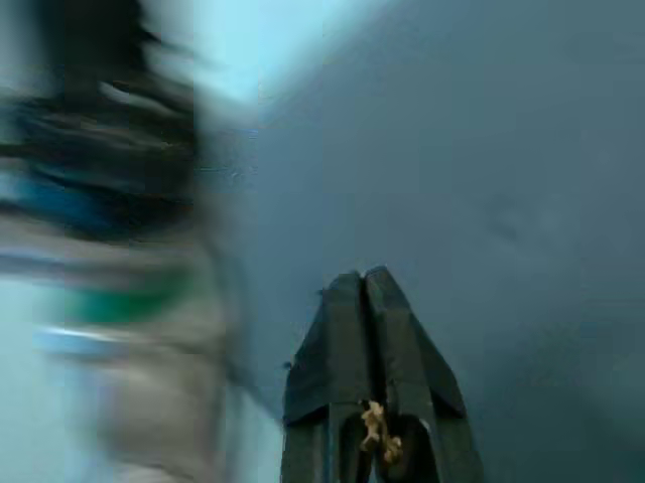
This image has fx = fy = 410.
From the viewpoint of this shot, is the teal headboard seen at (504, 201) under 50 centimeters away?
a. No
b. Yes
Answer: b. Yes
